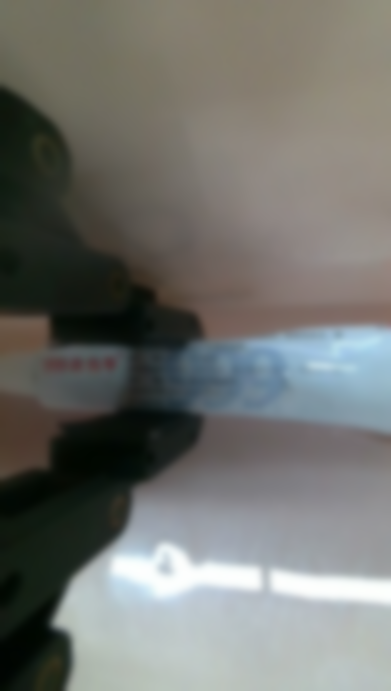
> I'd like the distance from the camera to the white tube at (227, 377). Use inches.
3.5 in
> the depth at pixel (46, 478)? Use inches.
2.9 in
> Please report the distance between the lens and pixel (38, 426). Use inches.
5.3 in
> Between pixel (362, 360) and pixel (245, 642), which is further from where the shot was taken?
Pixel (245, 642)
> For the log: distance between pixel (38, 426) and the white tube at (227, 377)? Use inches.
3.3 in
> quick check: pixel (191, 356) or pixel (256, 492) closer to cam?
Pixel (191, 356)
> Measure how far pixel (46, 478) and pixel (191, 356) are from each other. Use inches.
1.7 in
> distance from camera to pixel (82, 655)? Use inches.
4.4 in
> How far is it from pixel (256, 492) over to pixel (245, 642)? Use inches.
1.6 in
